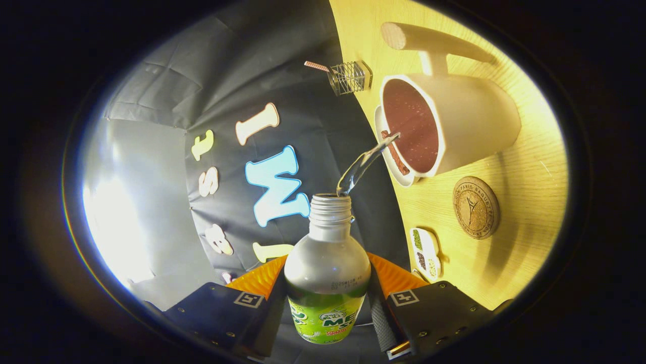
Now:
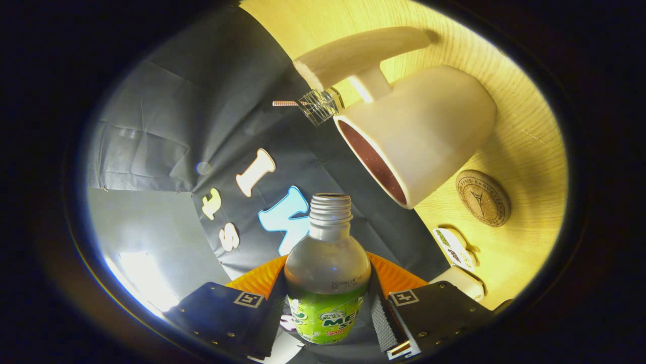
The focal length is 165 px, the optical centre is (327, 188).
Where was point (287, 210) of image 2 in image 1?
[276, 168]
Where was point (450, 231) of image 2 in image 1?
[428, 234]
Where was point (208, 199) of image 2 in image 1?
[200, 139]
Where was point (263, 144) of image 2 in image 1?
[274, 100]
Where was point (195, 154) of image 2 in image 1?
[204, 94]
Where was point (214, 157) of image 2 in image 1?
[222, 101]
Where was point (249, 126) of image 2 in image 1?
[267, 80]
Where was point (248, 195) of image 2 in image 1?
[242, 143]
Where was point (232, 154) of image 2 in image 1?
[240, 102]
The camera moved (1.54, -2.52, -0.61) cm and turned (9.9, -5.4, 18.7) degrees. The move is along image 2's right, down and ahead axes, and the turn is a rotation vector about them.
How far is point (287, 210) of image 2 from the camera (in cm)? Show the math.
In image 1: (276, 168)
Lens distortion: small
With the camera's turn undone = (276, 168) rotated by (-9.9, 5.4, -18.7) degrees = (293, 211)
Disparity in x = 293 - 287 = 6 px, too small to triangulate
Depth ~ 71.4 cm
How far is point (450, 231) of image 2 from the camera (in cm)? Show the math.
In image 1: (428, 234)
Lens distortion: too large to triangulate
Depth ~ 24.6 cm
